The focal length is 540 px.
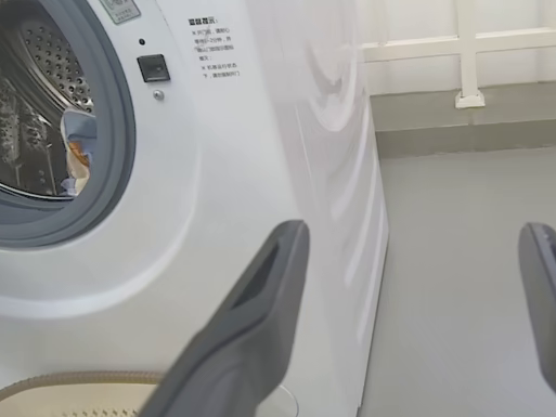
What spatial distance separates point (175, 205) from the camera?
0.527m

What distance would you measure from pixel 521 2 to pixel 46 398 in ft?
4.181

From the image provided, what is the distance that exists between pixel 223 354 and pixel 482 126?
123.4 centimetres

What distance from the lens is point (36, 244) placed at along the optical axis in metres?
0.604

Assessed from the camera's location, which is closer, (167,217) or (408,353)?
(167,217)

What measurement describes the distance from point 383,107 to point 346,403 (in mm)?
944

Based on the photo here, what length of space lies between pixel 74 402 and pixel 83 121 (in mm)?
321

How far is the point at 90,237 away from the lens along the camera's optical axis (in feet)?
1.909

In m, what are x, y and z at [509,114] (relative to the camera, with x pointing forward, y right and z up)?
(1.201, 0.548, 0.230)

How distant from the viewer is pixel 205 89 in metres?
0.438

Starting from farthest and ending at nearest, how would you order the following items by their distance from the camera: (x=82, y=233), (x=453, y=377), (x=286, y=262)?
1. (x=453, y=377)
2. (x=82, y=233)
3. (x=286, y=262)

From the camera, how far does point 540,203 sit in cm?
98.2

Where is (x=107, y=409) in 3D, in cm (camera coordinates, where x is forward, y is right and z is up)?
(66.7, -19.1, -23.0)

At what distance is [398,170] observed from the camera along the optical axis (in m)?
1.231

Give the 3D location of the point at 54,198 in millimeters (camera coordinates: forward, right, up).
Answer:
(675, -251, 13)

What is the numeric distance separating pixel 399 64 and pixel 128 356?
106.3cm

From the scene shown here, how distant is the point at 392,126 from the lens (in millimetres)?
1282

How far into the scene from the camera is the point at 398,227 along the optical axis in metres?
1.024

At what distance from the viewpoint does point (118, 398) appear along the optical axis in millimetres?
655

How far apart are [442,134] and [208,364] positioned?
1241 mm

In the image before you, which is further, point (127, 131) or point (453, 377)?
point (453, 377)

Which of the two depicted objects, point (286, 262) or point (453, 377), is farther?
point (453, 377)

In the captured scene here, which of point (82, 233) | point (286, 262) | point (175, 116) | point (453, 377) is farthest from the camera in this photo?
point (453, 377)
